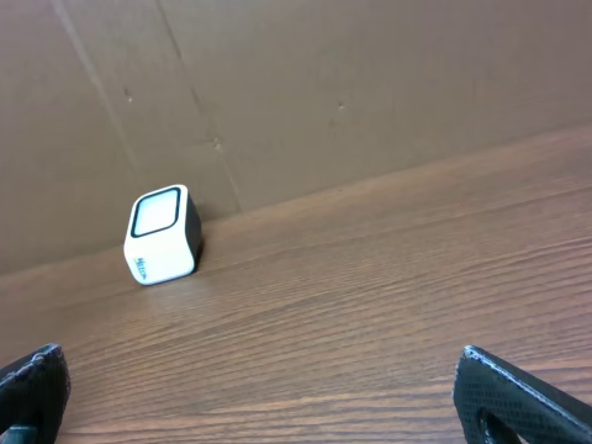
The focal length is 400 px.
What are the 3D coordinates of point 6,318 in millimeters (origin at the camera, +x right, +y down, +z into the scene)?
(-439, 147, 565)

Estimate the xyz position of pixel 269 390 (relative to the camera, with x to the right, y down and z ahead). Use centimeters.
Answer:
(-2.2, 13.5, 32.0)

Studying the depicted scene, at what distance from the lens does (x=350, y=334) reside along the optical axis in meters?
0.349

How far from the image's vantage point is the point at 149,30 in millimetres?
534

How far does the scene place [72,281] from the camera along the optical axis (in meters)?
0.613

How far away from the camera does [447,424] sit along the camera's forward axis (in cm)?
26.0

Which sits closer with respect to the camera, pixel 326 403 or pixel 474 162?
pixel 326 403

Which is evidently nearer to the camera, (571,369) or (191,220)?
(571,369)

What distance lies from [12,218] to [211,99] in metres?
0.458

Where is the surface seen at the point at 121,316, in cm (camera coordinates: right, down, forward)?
(-21.8, 11.8, 48.0)

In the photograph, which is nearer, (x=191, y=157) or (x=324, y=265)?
(x=324, y=265)

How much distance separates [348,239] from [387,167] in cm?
18.0

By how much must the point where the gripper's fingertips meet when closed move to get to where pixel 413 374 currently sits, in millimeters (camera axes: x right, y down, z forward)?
(94, 76, 204)

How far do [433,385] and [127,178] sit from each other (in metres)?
0.551

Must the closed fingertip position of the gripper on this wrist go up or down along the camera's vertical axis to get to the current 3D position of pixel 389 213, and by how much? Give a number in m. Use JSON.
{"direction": "up", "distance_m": 0.044}

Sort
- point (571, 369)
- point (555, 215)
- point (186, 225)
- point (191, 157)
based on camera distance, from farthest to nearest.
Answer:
point (191, 157) > point (186, 225) > point (555, 215) > point (571, 369)

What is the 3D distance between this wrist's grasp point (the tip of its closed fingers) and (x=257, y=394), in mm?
251

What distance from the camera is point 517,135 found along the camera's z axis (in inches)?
22.84

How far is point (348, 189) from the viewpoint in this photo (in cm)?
60.6

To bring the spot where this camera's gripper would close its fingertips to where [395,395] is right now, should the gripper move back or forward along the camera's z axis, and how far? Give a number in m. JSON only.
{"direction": "forward", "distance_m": 0.194}

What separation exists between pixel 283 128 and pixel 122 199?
0.996ft

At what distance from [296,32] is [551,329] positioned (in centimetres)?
44.0

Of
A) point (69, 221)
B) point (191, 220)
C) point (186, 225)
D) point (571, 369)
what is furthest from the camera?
point (69, 221)

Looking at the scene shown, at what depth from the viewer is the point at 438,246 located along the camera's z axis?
0.425 metres

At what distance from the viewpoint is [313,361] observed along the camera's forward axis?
0.334 meters

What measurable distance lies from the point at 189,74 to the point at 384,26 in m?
0.271

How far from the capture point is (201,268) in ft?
1.733
